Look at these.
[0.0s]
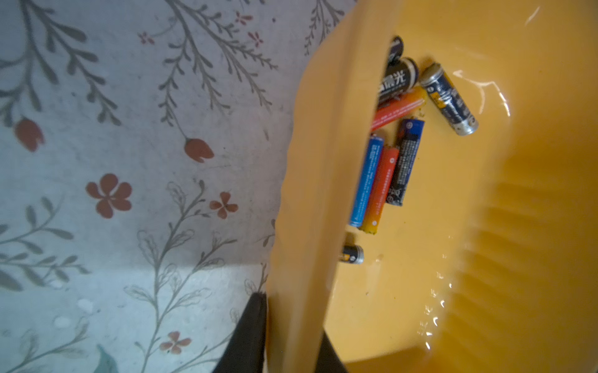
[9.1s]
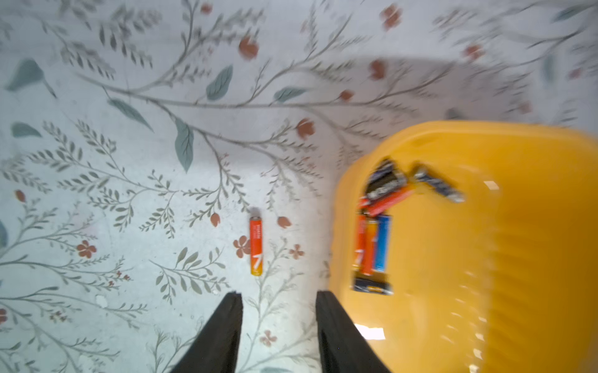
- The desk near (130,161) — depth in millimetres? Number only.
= 166
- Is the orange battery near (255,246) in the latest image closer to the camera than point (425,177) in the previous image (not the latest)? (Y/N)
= N
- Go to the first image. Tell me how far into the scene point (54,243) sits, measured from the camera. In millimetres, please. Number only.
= 86
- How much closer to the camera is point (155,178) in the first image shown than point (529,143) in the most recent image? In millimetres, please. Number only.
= 28
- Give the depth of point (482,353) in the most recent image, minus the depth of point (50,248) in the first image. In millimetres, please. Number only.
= 88
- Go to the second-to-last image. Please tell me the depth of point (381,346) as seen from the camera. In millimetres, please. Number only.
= 145
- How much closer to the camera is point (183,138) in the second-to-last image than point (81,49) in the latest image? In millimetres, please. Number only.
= 69
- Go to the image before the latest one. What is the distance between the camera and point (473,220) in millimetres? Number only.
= 141
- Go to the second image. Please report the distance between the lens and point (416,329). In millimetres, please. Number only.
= 171
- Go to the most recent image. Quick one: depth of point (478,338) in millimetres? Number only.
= 173
